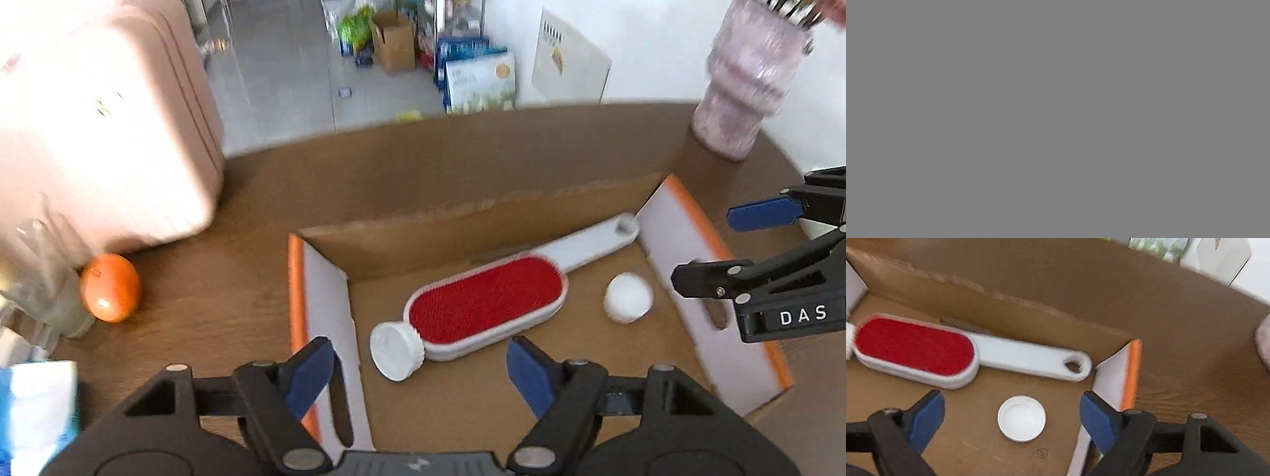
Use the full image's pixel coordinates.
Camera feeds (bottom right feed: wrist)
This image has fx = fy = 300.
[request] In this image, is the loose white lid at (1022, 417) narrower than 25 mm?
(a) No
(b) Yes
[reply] (a)
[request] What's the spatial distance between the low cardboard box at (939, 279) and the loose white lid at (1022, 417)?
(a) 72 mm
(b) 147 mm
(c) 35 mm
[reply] (b)
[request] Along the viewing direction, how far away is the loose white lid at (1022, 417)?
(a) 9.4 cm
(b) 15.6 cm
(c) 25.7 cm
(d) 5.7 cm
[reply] (c)
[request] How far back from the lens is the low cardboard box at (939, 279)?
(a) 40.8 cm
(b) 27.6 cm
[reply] (b)
